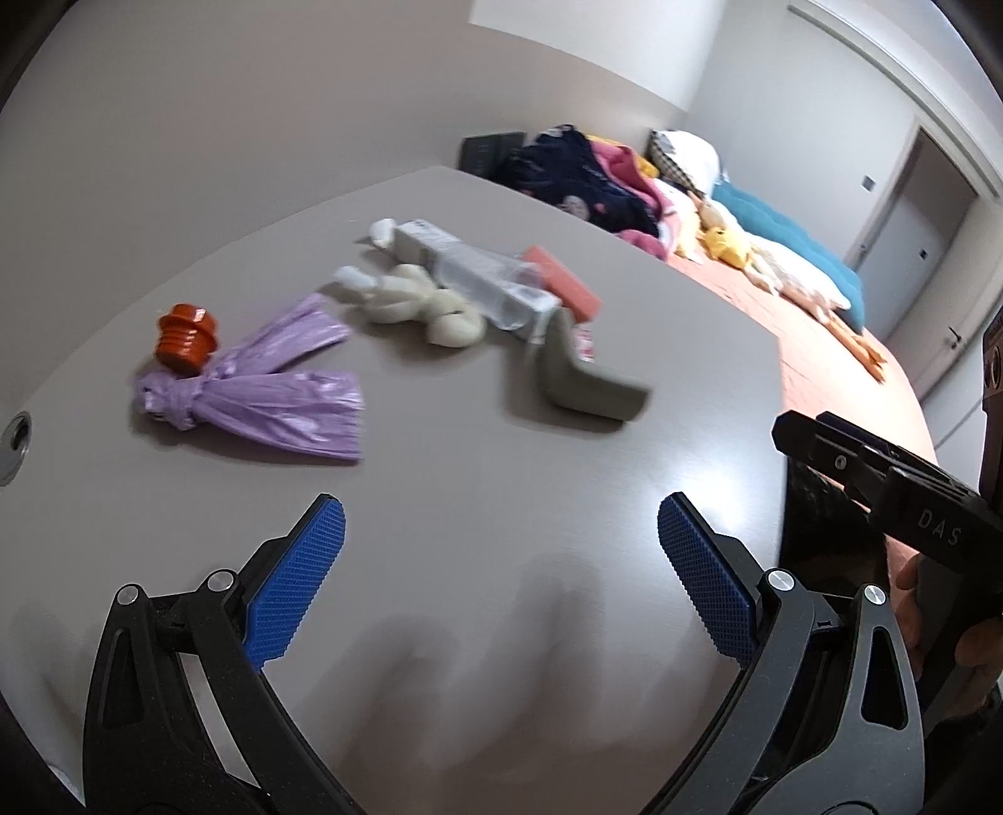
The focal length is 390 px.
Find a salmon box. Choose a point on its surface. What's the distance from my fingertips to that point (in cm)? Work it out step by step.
Where the fingertips would meet: pixel (503, 500), depth ≈ 13.1 cm
Salmon box: pixel (565, 286), depth ≈ 25.5 cm
Forward = object depth − fingertip depth = 25.5 − 13.1 = 12.4 cm
Right of the fingertips ≈ 4.2 cm
Down from the fingertips ≈ -11.2 cm
Total distance = √(forward² + right² + down²) = √(12.4² + 4.2² + (-11.2)²) = 17.2 cm
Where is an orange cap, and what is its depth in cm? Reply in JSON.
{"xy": [187, 339], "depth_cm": 16.0}
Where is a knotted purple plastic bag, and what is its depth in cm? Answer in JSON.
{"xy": [264, 395], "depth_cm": 16.7}
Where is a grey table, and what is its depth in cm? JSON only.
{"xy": [477, 477], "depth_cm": 18.5}
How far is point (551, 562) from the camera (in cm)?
16.5
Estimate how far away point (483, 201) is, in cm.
39.5
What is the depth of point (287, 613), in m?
0.07
